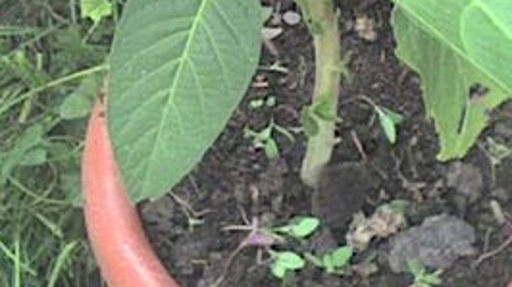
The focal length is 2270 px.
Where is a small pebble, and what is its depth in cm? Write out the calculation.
Location: (432, 243)
Opposite edges: (389, 257), (474, 232)
Apparent span = √((474 − 389)² + (257 − 232)²) = 89 px
Actual span ≈ 4.5 cm
Depth = focal length × actual span ÷ apparent span = 2270 × 4.5 ÷ 89 = 114.8 cm
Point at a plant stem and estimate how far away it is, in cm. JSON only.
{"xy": [320, 45], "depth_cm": 109.7}
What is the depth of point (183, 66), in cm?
96.2
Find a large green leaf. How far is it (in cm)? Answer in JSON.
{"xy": [179, 68], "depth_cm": 96.2}
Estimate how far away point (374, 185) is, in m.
1.191
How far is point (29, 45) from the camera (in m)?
1.460
